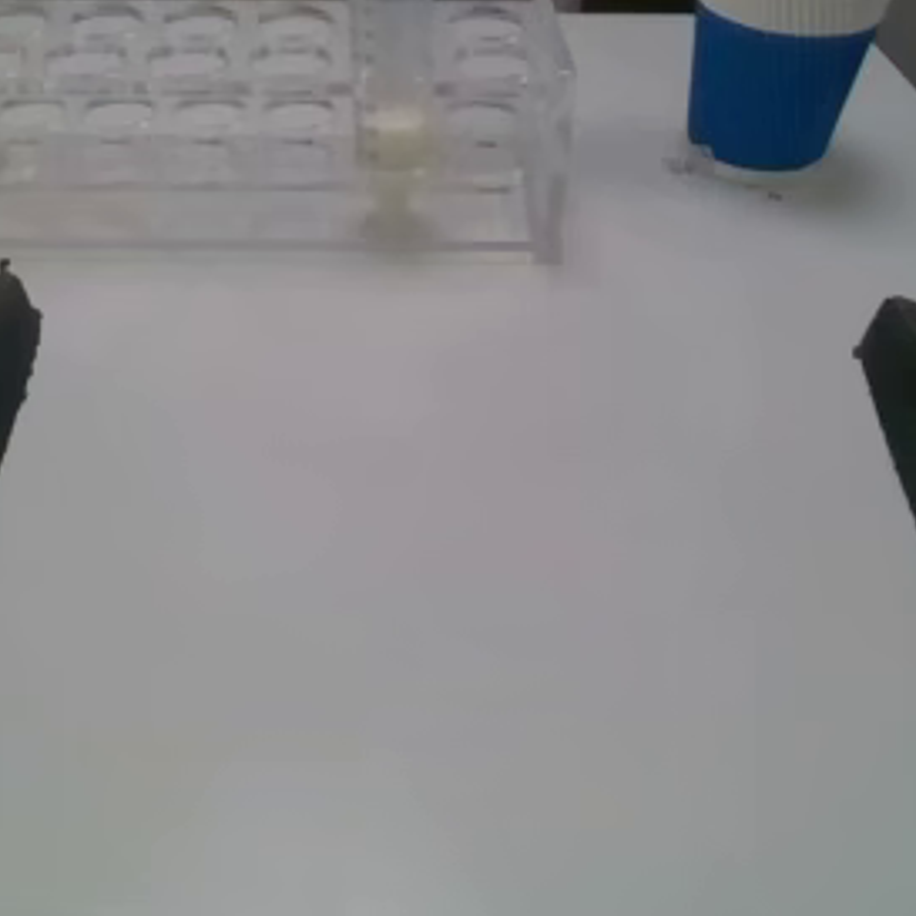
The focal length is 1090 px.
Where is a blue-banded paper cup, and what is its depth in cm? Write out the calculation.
Position in the image: (786, 18)
Endpoints: (696, 41), (867, 52)
Span in pixels = √((867 - 696)² + (52 - 41)²) = 171 px
Physical span ≈ 6.4 cm
Distance = focal length × physical span / span in pixels = 1090 × 6.4 / 171 = 40.8 cm
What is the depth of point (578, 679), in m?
0.273
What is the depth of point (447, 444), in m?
0.337
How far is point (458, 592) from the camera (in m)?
0.293
